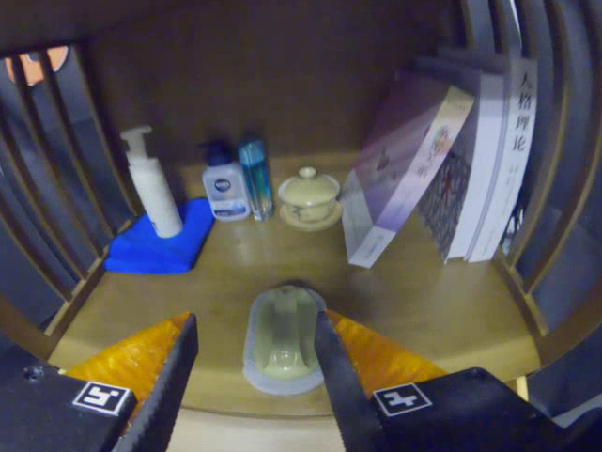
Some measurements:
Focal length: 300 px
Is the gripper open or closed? Open
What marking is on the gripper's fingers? Black and white square tags
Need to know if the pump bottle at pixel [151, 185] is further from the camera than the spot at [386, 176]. yes
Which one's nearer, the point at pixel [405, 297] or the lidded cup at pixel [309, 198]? Closer: the point at pixel [405, 297]
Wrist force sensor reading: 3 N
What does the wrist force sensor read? 3 N
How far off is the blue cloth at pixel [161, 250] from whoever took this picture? Roughly 36.3 cm.
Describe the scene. A wooden shelf with slatted sides holds a white pump bottle on a blue cloth, two other bottles, a lidded cup and some books. A pale green object sits on a light base near the front. Two dark gripper fingers with orange parts reach in from the bottom.
